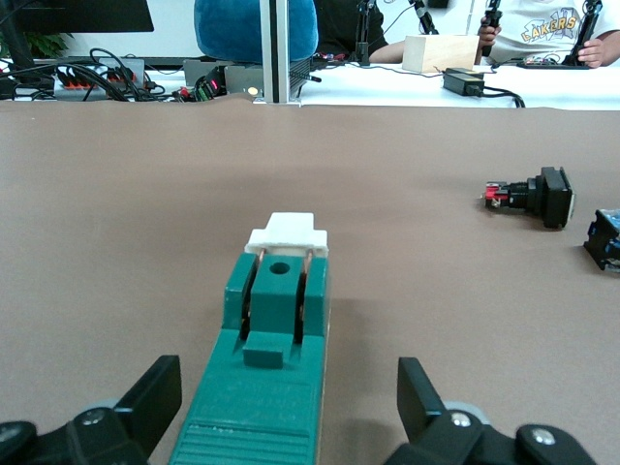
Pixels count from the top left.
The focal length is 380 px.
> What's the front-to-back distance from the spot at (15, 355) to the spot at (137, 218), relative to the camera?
119 millimetres
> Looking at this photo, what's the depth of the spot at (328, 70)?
1107 millimetres
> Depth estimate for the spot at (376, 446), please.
145 millimetres
